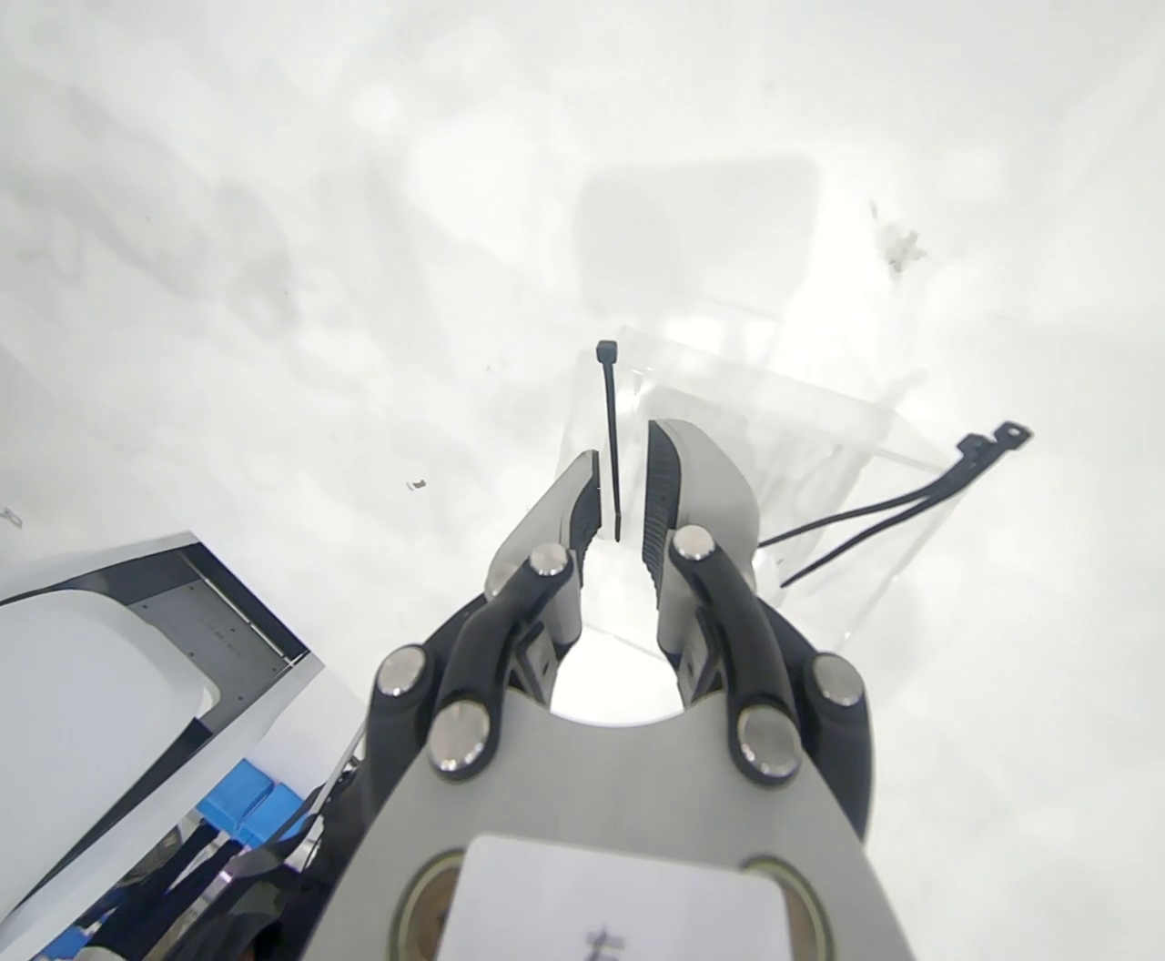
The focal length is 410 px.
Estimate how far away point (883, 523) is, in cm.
13.6
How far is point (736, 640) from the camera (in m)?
0.070
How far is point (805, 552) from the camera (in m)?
0.149
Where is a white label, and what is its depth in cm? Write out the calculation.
Position in the image: (528, 899)
Edge pixels: (454, 897), (783, 897)
Apparent span = 783 − 454 = 329 px
Physical span ≈ 3.6 cm
Depth = focal length × physical span / apparent span = 410 × 3.6 / 329 = 4.5 cm
